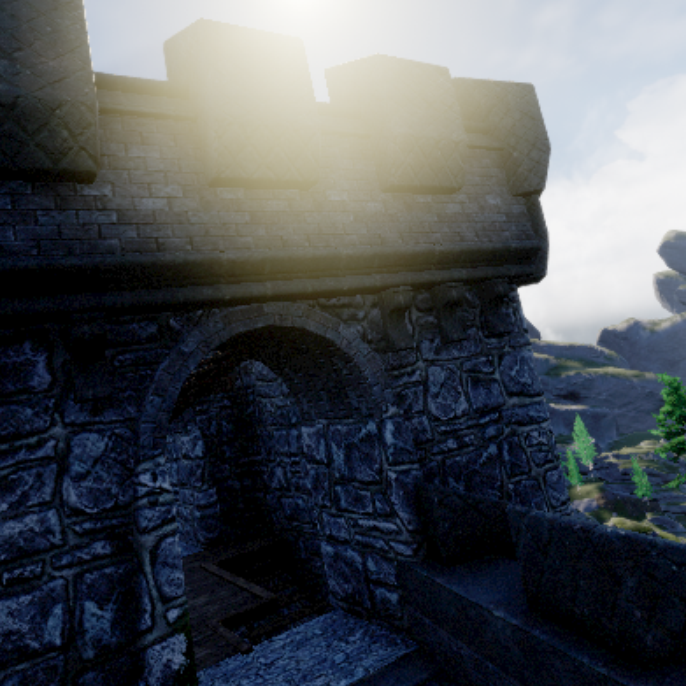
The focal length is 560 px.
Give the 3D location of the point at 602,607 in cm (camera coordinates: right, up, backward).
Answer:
(193, -195, -453)

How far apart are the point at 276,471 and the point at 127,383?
841cm

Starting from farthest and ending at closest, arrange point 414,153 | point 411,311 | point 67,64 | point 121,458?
1. point 411,311
2. point 414,153
3. point 121,458
4. point 67,64

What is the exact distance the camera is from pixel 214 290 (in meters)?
6.06

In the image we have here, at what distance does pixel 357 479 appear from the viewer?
8.07m

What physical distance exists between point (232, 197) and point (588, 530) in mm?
4727

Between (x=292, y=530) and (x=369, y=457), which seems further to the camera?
(x=292, y=530)

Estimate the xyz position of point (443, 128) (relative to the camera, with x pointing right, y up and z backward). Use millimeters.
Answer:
(1389, 3013, -7646)

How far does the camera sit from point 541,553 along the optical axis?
202 inches

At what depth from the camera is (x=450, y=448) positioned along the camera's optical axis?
319 inches

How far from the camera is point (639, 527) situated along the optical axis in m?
43.1

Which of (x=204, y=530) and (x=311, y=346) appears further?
(x=204, y=530)

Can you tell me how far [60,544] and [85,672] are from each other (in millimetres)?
1135

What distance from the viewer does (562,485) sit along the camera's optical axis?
365 inches

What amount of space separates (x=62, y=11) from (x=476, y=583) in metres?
7.13

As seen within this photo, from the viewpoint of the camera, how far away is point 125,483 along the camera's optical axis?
568 cm

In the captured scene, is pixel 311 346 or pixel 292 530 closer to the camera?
pixel 311 346

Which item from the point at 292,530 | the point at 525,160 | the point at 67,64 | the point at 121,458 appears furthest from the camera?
the point at 292,530

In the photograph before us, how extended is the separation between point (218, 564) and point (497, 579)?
309 inches

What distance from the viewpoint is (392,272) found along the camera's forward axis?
24.9 ft

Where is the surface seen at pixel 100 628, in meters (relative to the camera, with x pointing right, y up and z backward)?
(-2.26, -2.62, -5.40)

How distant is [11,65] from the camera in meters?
4.66

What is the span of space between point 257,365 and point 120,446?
835 centimetres
